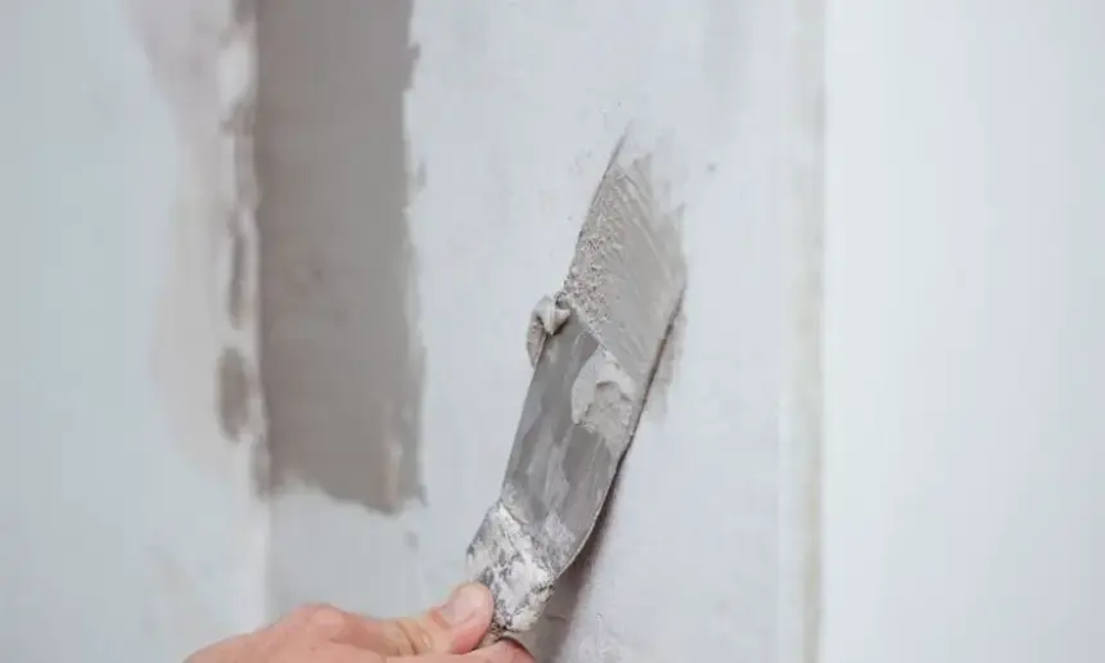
Query: Quick one: depth of the putty knife?
Result: 43.1 centimetres.
Query: How far back from the lens is pixel <679, 482>?
Result: 41.1 centimetres.
Query: need distance pixel <679, 482> to the putty knife at <580, 392>
Result: 3.9 centimetres.
